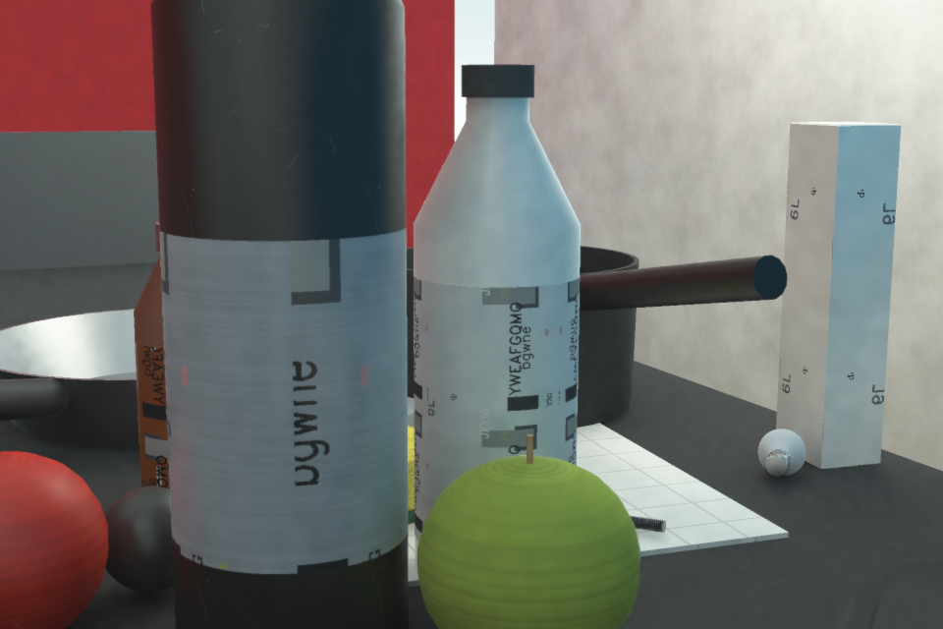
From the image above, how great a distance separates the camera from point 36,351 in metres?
0.867

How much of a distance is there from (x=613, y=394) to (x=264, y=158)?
1.401ft

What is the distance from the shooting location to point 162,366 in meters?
0.603

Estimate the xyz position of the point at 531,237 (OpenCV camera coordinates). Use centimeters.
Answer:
(2.4, -3.0, 49.9)

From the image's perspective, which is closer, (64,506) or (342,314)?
(342,314)

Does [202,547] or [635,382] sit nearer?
[202,547]

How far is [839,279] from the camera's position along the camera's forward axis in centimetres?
68.7

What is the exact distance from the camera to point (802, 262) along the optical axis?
711 millimetres

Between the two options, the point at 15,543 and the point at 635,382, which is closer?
the point at 15,543

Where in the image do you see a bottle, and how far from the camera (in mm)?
[493, 295], 501 mm

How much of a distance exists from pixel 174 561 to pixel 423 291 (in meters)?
0.143

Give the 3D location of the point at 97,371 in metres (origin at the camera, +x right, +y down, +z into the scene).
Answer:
(-0.263, 0.040, 0.897)

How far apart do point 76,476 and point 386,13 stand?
21.1cm

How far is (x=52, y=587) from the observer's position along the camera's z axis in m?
0.455

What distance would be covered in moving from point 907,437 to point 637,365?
0.257m

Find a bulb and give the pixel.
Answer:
(782,452)

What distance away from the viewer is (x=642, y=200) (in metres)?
1.390

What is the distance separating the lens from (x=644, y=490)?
65.9cm

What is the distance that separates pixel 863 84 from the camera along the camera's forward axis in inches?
42.12
